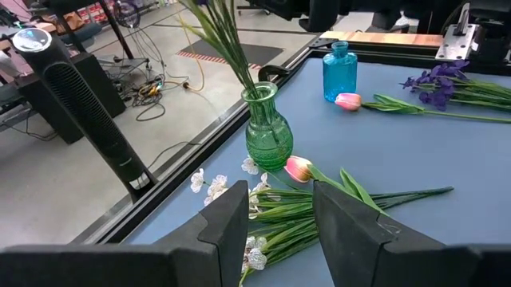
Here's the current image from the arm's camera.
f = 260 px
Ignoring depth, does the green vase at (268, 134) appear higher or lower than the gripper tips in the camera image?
Higher.
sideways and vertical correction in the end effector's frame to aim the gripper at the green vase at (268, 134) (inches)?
Right 0.2 inches; down 2.2 inches.
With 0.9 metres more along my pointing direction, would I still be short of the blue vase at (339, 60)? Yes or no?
No.
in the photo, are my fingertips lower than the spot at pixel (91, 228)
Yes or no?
No.
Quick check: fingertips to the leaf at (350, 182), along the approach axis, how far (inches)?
Approximately 8.4 inches.
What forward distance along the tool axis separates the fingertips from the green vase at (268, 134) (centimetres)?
Approximately 25.5 centimetres.
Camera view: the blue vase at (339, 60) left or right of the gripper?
Right.
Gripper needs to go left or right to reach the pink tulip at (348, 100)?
Right.
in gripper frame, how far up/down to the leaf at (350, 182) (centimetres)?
Down 11.1 centimetres.
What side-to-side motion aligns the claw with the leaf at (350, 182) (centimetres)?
Right 11.4 centimetres.
